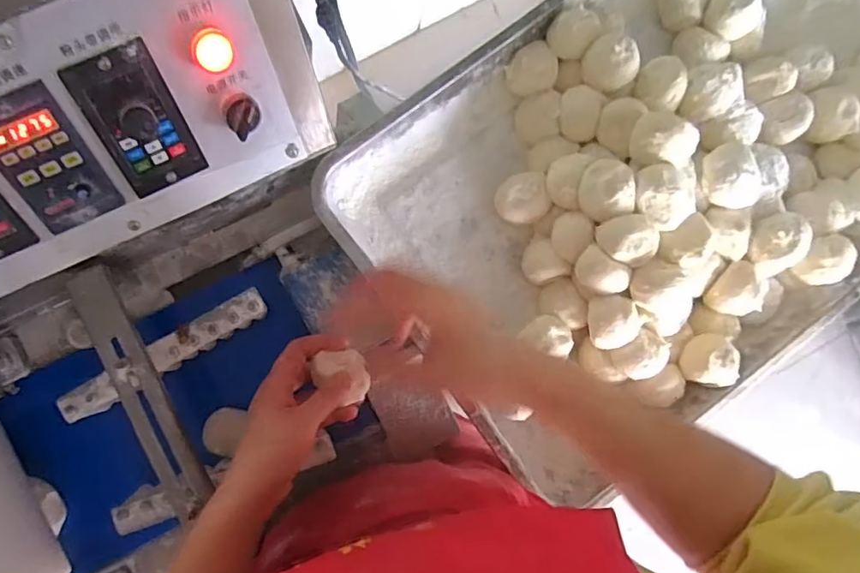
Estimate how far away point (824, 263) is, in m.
0.499
